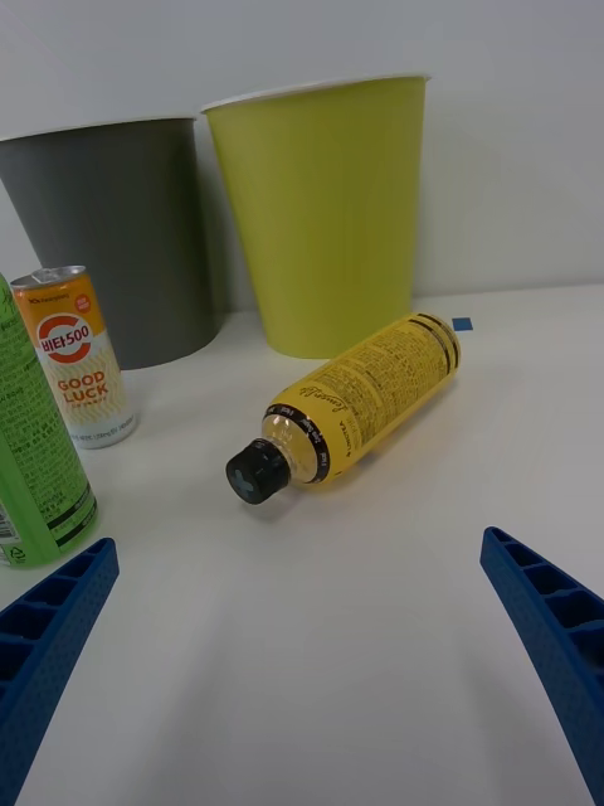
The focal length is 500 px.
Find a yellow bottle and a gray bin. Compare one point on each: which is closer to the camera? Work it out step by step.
Yellow bottle: pixel (371, 393), depth ~ 30.5 cm
Gray bin: pixel (126, 252), depth ~ 46.9 cm
Comparison: 30.5 < 46.9
Closer to the camera: yellow bottle
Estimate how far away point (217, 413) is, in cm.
41.9
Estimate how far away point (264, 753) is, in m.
0.18
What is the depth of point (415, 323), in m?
0.36
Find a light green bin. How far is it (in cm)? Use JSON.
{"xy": [327, 214], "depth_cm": 41.3}
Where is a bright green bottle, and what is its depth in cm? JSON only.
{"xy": [33, 454], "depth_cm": 25.7}
